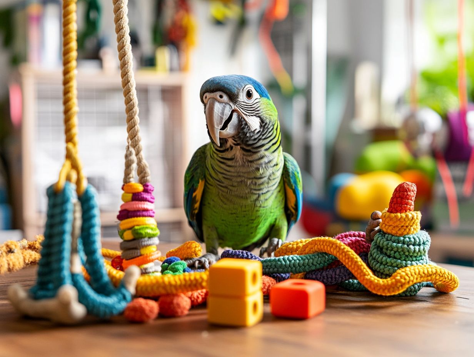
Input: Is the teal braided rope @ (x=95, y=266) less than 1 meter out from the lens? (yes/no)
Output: Yes.
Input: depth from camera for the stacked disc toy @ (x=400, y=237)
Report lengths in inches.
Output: 32.8 inches, roughly.
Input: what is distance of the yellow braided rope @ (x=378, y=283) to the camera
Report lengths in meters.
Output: Around 0.806 meters.
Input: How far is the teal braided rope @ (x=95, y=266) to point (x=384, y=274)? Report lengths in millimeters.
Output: 305 millimeters or so.
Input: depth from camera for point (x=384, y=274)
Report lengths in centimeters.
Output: Roughly 83.7 centimeters.
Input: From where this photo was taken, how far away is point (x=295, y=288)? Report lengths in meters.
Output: Depth: 0.759 meters.
